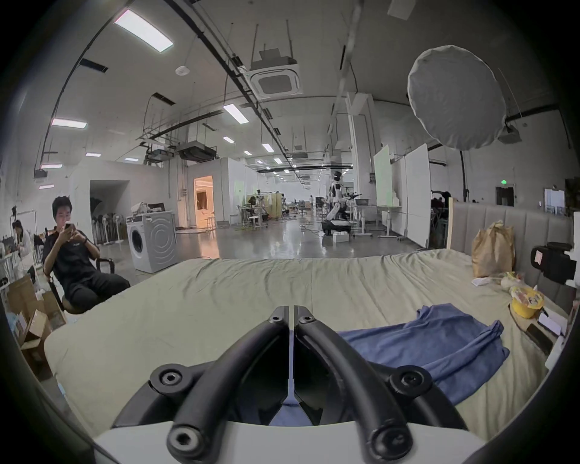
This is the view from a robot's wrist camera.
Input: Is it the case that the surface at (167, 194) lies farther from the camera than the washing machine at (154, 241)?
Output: yes
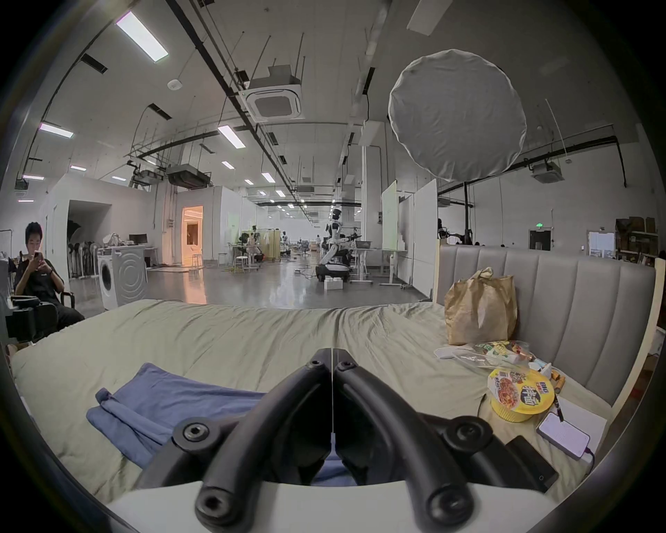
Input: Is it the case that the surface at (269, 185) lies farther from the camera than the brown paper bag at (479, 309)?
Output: yes
